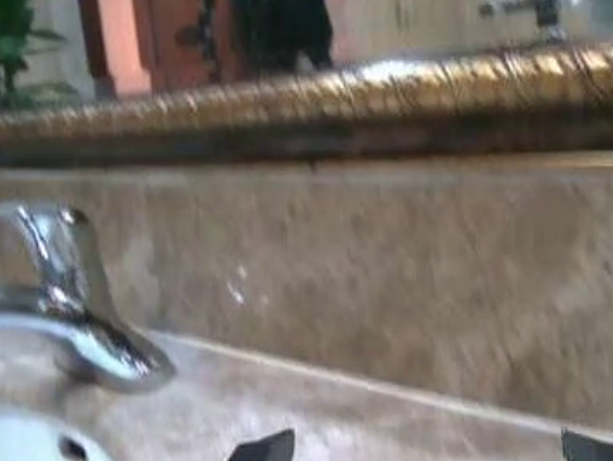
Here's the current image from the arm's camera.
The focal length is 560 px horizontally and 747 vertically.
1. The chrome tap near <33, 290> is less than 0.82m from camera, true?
Yes.
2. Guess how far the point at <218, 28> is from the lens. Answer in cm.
156
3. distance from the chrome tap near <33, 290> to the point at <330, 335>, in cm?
24
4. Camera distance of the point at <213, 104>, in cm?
48
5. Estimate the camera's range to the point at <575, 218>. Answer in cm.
31
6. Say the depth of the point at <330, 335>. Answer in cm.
45
